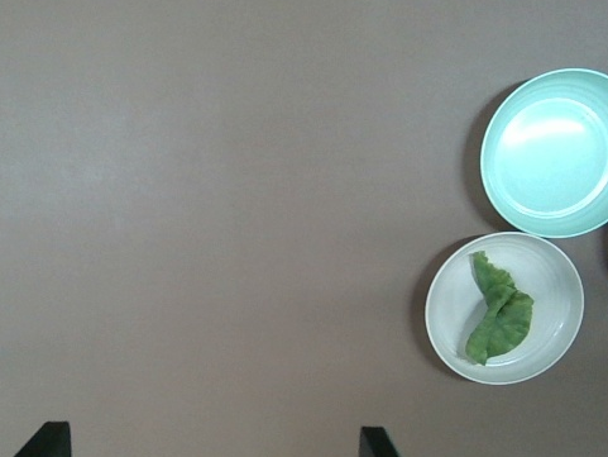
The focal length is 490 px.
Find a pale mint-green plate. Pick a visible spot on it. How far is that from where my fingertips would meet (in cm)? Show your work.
Where the fingertips would meet: pixel (215, 450), depth ≈ 16.4 cm
Pale mint-green plate: pixel (564, 148), depth ≈ 60.0 cm
Ahead = object depth − fingertip depth = 60.0 − 16.4 = 43.6 cm
Right of the fingertips ≈ 40.3 cm
Down from the fingertips ≈ -20.6 cm
Straight-line distance = √(ahead² + right² + down²) = √(43.6² + 40.3² + (-20.6)²) = 62.8 cm
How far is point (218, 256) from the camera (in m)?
0.634
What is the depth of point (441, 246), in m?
0.628
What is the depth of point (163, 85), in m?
0.601
